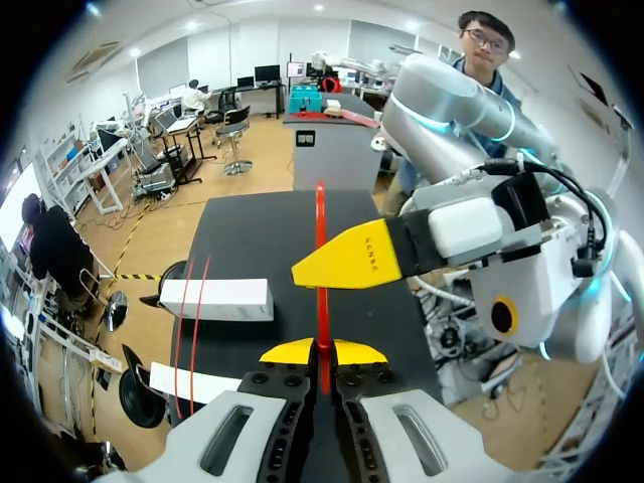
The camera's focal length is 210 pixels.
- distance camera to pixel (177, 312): 17.0 in
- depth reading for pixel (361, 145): 65.2 in
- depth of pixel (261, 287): 17.5 in
